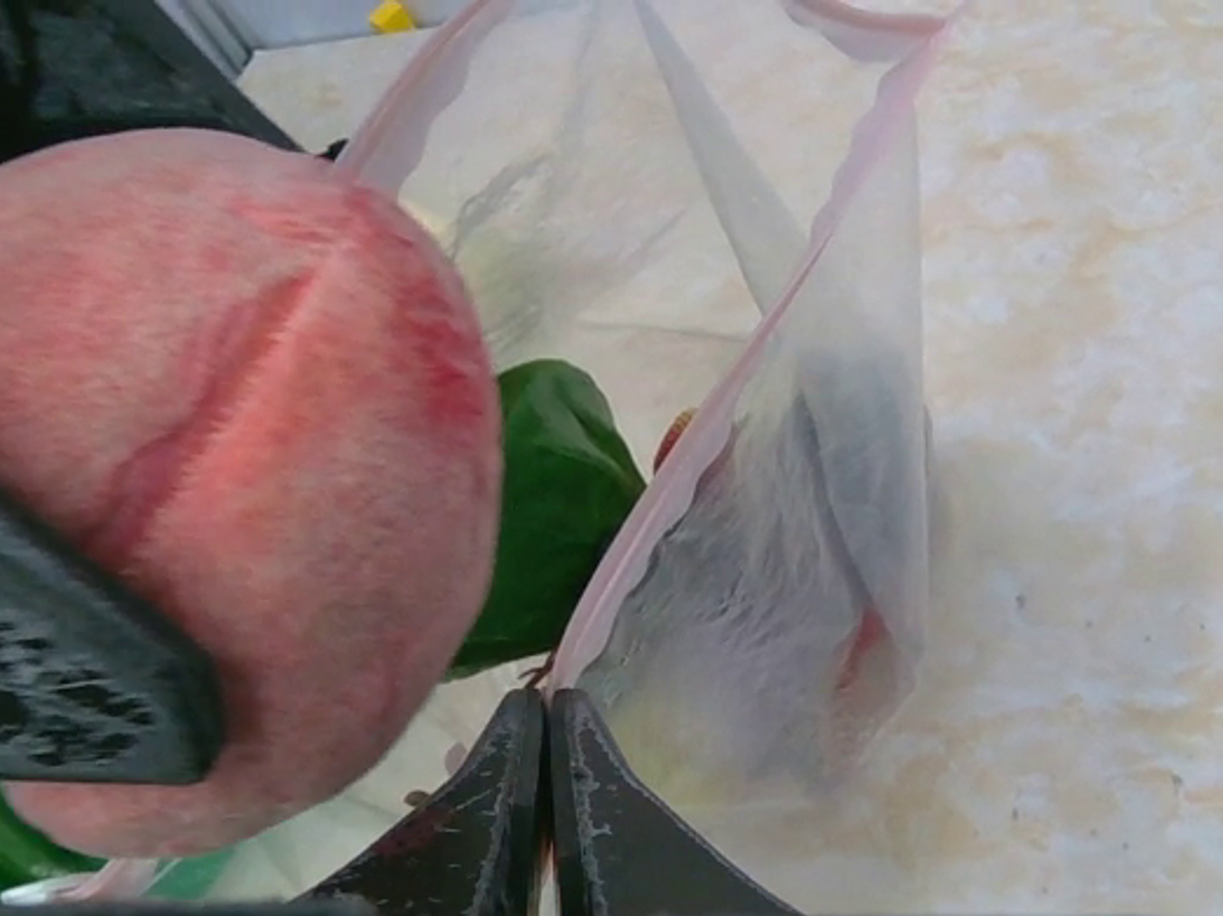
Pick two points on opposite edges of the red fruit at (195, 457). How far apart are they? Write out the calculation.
Physical span ≈ 6.0 cm
Edges: (47, 153), (353, 780)
Span in pixels = √((353 - 47)² + (780 - 153)²) = 698 px
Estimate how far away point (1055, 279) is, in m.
0.45
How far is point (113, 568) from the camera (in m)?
0.08
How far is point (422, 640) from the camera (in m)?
0.09
